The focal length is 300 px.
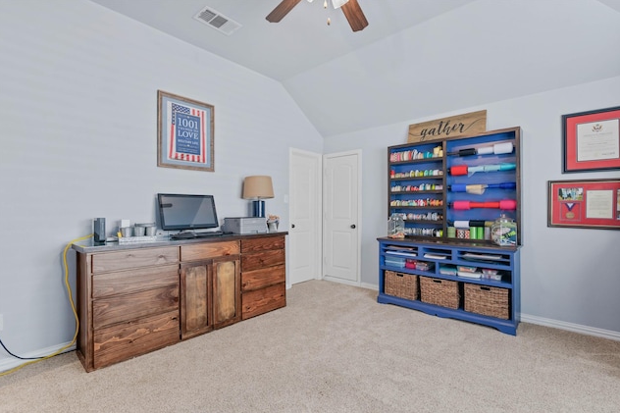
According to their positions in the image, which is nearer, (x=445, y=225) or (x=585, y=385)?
(x=585, y=385)

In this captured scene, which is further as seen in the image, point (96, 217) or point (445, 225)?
point (445, 225)

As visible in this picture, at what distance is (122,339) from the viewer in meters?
2.29

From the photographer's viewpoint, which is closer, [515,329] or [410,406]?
[410,406]

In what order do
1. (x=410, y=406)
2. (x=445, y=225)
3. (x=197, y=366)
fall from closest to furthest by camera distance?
(x=410, y=406)
(x=197, y=366)
(x=445, y=225)

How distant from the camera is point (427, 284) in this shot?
331 cm

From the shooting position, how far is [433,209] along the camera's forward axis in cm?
377

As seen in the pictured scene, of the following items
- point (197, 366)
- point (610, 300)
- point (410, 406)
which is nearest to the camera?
point (410, 406)

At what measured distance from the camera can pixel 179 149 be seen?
10.4 feet

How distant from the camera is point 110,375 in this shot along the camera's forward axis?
2.10m

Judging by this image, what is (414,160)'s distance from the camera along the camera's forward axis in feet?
12.6

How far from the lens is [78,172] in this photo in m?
2.52

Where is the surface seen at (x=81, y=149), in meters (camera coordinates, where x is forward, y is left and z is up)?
(2.54, 1.92, 0.48)

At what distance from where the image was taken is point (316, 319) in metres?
3.14

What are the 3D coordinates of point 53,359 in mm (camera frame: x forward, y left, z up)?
(2354, 2004, -1195)

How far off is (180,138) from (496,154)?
3.39 meters

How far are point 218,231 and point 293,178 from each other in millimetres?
1523

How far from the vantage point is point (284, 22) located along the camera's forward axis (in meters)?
2.90

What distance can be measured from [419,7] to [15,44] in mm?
3242

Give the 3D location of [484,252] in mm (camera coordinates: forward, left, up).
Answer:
(2980, -1710, -453)

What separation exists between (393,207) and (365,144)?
105cm

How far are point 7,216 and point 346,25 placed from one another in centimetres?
327

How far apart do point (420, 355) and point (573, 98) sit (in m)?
2.80
